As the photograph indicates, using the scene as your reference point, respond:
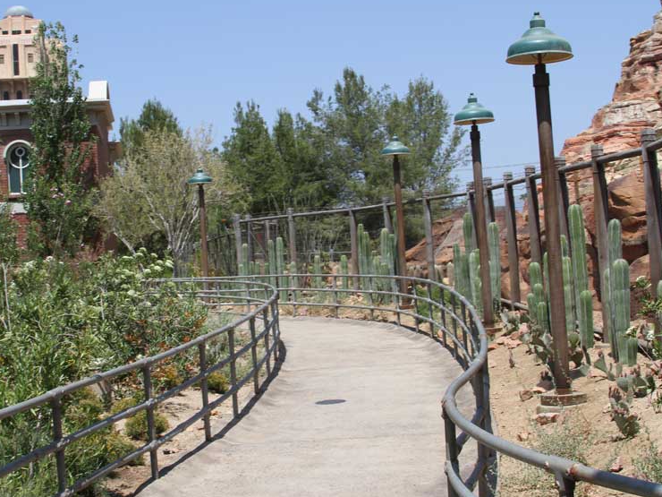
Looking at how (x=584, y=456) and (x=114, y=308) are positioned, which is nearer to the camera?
(x=584, y=456)

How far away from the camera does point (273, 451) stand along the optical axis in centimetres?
958

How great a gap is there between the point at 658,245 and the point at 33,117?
32691mm

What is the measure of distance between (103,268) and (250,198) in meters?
36.6

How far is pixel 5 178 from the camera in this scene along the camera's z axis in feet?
134

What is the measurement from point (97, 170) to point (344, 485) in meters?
35.5

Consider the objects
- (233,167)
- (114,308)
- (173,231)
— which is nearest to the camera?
(114,308)

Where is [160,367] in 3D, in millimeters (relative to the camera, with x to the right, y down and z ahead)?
(-2223, 1553, 12737)

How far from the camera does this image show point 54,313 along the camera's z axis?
11028 mm

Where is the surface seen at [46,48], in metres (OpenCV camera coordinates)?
(-11.89, -8.32, 40.43)

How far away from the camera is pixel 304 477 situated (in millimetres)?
8424

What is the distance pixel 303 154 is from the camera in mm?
58240

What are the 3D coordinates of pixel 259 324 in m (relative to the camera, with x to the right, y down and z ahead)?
(-1.42, 1.51, 19.51)

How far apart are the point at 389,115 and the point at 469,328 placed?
4883 centimetres

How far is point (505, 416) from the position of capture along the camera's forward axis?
11087mm

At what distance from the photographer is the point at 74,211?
126 feet

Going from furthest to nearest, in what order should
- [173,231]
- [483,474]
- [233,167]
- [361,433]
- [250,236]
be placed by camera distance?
[233,167]
[173,231]
[250,236]
[361,433]
[483,474]

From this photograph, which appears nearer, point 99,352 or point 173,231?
point 99,352

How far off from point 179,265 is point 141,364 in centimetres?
2797

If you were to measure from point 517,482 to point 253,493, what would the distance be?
2.11m

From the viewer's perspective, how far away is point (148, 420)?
8290 mm

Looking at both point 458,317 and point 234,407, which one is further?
point 458,317

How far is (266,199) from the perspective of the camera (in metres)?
57.4
